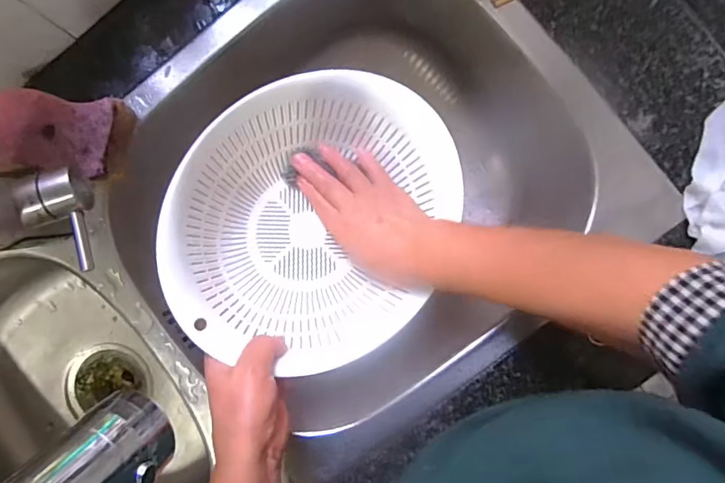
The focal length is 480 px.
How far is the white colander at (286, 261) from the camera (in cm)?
45.8
